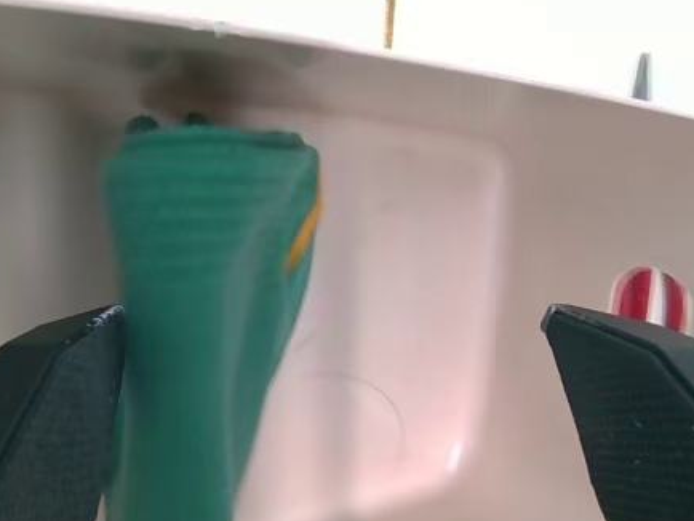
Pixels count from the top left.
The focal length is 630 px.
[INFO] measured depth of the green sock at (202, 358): 102mm
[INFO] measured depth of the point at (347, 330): 234mm
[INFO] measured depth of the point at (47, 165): 159mm
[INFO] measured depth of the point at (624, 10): 294mm
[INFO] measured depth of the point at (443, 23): 235mm
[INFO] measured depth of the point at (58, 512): 70mm
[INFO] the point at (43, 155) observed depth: 158mm
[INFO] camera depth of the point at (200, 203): 99mm
